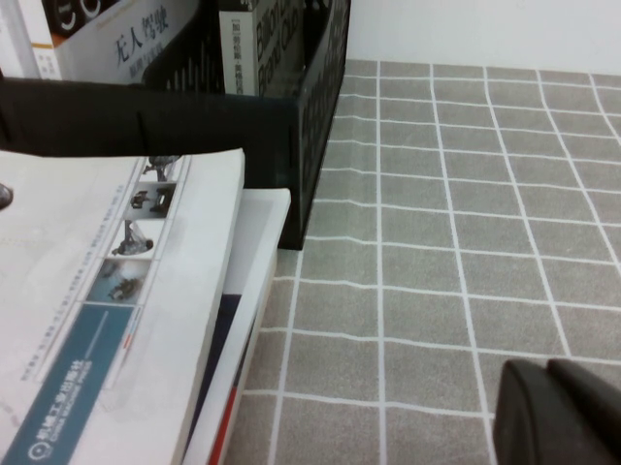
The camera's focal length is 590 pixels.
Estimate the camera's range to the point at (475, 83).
Approx. 53.1 centimetres.
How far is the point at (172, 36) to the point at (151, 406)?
Approx. 30.4 centimetres.
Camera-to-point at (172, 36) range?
Approx. 42.5 centimetres.
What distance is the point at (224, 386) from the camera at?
Approx. 23.4 centimetres.
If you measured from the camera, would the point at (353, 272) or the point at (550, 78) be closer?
The point at (353, 272).
